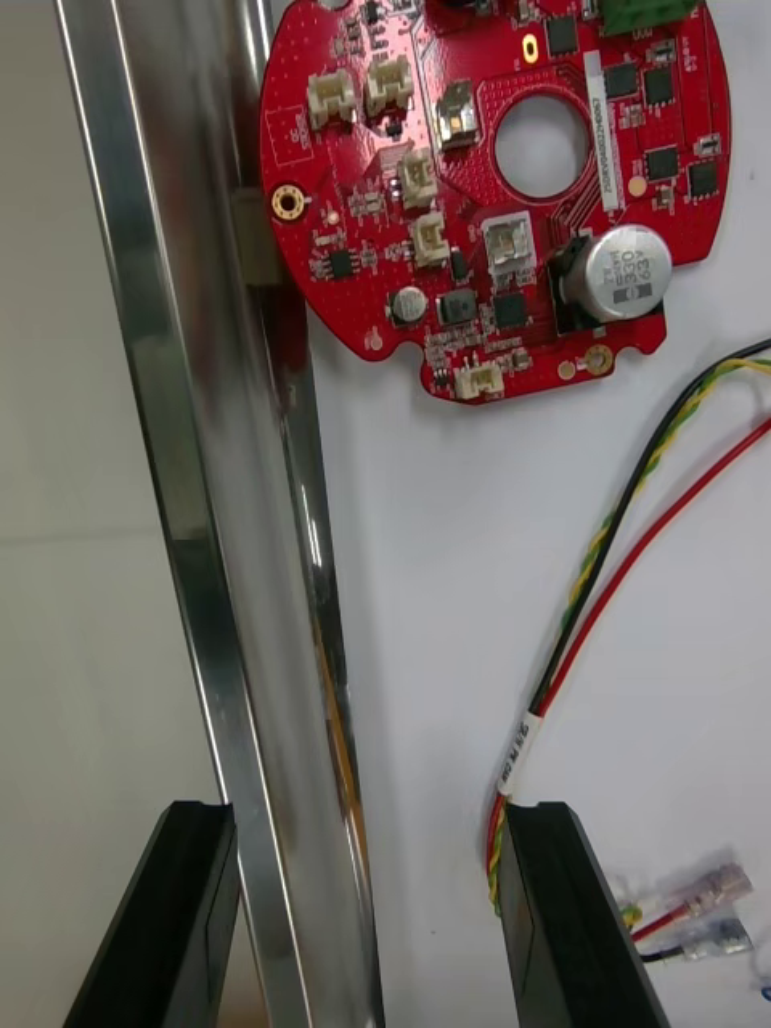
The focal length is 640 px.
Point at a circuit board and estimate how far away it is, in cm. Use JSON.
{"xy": [378, 166], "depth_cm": 11.9}
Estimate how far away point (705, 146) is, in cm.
12.1
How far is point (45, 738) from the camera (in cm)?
17.4
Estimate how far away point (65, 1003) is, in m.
0.197
